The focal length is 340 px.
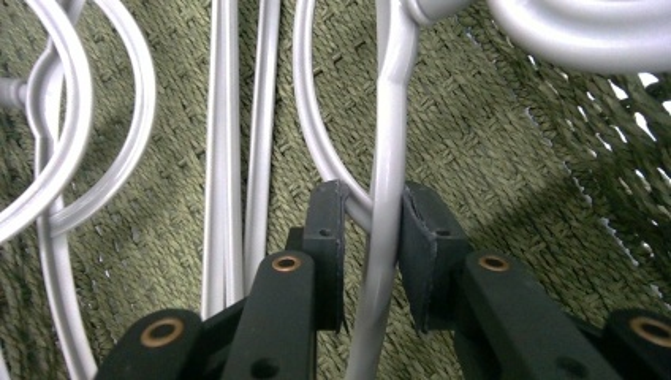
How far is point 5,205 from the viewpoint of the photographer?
181 millimetres

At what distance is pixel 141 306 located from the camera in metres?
0.19

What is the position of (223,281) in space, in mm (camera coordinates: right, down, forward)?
(-57, 46, 174)

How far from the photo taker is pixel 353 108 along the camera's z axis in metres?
0.17

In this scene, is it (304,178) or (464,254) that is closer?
(464,254)

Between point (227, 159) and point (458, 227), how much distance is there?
0.429 feet

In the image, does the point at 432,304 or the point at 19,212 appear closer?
the point at 432,304

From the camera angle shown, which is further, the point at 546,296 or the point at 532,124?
the point at 532,124

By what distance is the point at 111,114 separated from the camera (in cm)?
20.0

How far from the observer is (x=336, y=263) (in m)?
0.08

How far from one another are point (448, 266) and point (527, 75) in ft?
0.39

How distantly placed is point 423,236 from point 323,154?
0.126 feet

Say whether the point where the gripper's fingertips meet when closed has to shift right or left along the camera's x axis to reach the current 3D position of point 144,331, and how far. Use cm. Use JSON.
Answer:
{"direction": "left", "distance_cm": 4.3}

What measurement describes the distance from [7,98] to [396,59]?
0.17 metres

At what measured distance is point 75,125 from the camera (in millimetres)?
135

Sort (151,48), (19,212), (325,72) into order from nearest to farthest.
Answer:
(19,212), (325,72), (151,48)

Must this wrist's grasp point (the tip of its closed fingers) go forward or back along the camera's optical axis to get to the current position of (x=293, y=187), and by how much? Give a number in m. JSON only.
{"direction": "forward", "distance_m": 0.062}

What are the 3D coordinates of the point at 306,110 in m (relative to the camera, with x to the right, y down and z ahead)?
(-0.010, -0.026, 0.111)

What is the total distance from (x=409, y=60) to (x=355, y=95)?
0.283 feet

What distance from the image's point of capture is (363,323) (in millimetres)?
89

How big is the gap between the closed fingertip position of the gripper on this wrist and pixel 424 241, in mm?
37

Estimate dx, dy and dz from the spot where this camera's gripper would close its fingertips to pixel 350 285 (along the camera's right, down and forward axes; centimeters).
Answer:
(-0.2, 3.9, 5.3)

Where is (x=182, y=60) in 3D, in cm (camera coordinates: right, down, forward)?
(-8.6, -7.3, 19.2)

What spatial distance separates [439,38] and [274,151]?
0.10 m

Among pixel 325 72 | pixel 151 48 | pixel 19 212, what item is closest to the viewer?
pixel 19 212

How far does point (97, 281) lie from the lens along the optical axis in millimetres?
194

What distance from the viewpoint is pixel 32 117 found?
0.482 feet
